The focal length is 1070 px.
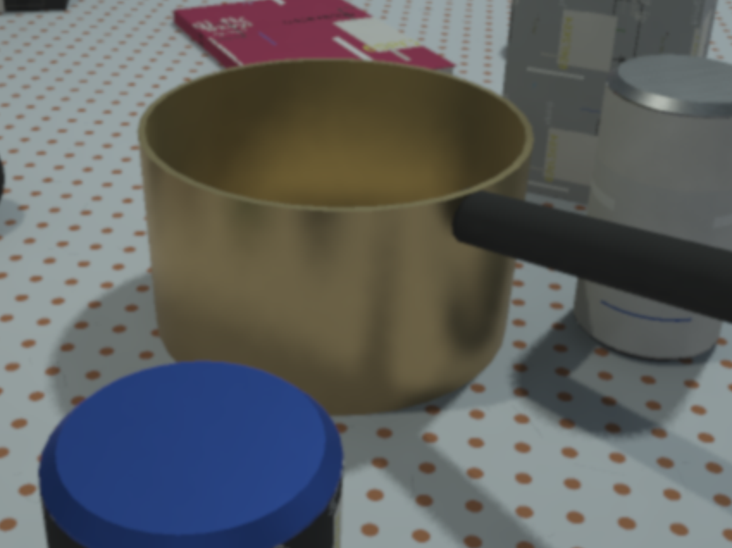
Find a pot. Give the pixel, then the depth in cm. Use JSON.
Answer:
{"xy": [402, 267], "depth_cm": 40.6}

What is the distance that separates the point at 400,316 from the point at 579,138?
0.23 metres

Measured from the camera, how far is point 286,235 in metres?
0.39

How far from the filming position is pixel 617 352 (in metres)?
0.48

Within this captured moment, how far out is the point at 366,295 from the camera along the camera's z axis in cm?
40.8

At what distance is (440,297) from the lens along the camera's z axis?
42.2 cm

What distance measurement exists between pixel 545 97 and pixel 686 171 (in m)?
0.18

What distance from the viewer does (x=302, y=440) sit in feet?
0.77

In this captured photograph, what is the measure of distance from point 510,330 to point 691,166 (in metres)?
0.12

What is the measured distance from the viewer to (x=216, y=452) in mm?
229

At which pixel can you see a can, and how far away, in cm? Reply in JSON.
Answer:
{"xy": [672, 185], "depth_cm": 43.4}

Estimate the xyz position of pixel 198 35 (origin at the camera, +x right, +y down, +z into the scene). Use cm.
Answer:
(-13.3, -18.9, 83.5)

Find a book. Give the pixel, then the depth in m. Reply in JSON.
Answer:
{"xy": [300, 33], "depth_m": 0.835}

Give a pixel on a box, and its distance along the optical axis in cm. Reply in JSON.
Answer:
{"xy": [603, 4], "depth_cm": 55.7}

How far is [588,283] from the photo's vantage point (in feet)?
1.58

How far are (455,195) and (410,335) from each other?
0.06 metres

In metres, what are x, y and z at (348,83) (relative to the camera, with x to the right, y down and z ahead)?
(-0.009, -0.096, 0.537)

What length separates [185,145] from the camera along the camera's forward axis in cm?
50.5
